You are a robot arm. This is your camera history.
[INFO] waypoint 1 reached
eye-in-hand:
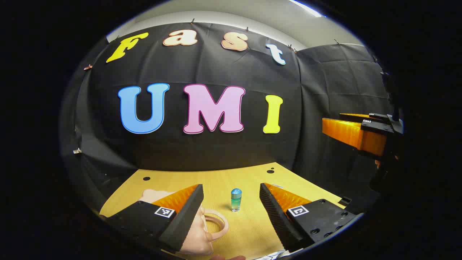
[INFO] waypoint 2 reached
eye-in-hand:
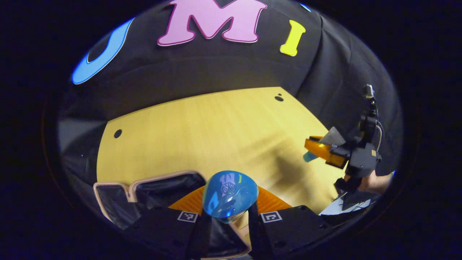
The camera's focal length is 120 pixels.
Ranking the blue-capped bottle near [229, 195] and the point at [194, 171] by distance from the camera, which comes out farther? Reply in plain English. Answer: Ranking the blue-capped bottle near [229, 195] and the point at [194, 171] by depth, the farther comes out as the point at [194, 171].
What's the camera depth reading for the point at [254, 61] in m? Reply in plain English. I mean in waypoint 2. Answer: The point at [254, 61] has a depth from the camera of 0.409 m.
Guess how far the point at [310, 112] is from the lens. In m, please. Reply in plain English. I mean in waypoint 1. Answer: The depth of the point at [310, 112] is 0.835 m.
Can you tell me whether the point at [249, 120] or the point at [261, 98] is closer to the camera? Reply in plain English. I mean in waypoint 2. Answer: When the point at [249, 120] and the point at [261, 98] are compared by distance to the camera, the closer is the point at [249, 120].
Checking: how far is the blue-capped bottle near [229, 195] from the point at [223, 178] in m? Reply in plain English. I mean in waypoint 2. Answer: The vector from the blue-capped bottle near [229, 195] to the point at [223, 178] has a length of 0.019 m.
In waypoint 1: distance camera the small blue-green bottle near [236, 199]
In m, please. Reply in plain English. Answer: Along the camera's viewing axis, the small blue-green bottle near [236, 199] is 0.341 m out.
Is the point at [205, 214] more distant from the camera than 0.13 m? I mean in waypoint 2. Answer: no
